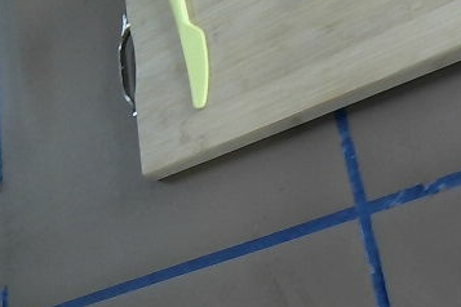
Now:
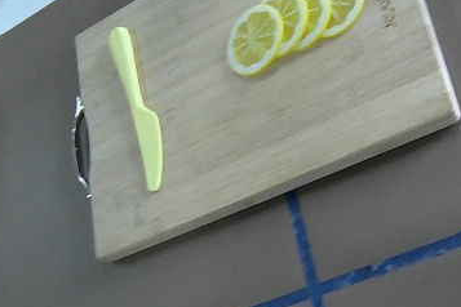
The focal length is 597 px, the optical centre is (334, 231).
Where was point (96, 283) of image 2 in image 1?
[142, 201]
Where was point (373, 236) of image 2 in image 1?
[424, 155]
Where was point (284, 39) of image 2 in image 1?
out of view
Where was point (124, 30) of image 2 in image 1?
out of view
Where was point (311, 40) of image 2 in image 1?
out of view
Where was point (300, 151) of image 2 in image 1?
[350, 67]
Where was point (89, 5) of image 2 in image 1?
out of view
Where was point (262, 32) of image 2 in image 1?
out of view
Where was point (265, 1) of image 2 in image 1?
out of view
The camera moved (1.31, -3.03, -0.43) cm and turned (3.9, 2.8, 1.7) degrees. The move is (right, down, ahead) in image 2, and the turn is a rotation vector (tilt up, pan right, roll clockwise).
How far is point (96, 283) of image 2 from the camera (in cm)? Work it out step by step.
Match in image 1: (142, 201)
Lens distortion: small
Corrected for the turn = (142, 201) rotated by (-3.9, -2.8, -1.7) degrees = (109, 248)
Parallax in y = 248 - 283 = -35 px
Pixels from centre = 248 - 231 = 17 px
Depth = (focal length × move down - pixels from centre × move ahead) / parallax = (597 × (-3.03) - 17 × (-0.43)) / (-35) = (-1808.91 - (-7.31)) / (-35) = -1801.6 / (-35) = 51.5 cm
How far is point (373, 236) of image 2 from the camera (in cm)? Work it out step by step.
Match in image 1: (424, 155)
Lens distortion: small
Corrected for the turn = (424, 155) rotated by (-3.9, -2.8, -1.7) degrees = (392, 194)
Parallax in y = 194 - 236 = -42 px
Pixels from centre = 194 - 231 = -37 px
Depth = (focal length × move down - pixels from centre × move ahead) / parallax = (597 × (-3.03) - (-37) × (-0.43)) / (-42) = (-1808.91 - 15.91) / (-42) = -1824.82 / (-42) = 43.4 cm
